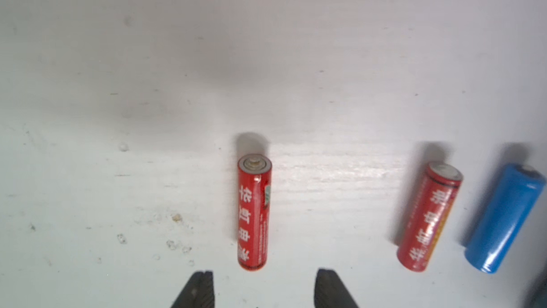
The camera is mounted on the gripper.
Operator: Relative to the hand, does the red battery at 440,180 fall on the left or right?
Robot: Right.
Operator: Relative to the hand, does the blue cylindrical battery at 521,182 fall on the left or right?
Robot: Right.
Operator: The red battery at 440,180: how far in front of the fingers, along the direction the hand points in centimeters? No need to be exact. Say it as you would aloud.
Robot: Three centimetres.
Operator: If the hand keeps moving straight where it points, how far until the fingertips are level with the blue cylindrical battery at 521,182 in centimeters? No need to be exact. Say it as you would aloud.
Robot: Three centimetres.
